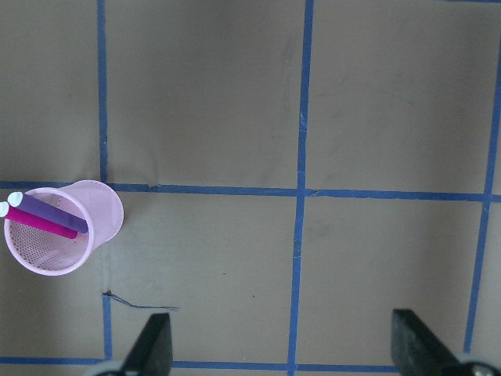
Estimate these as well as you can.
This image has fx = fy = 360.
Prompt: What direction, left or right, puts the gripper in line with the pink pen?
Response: Should be left.

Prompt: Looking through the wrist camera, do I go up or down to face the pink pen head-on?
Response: Up in the wrist-cam view.

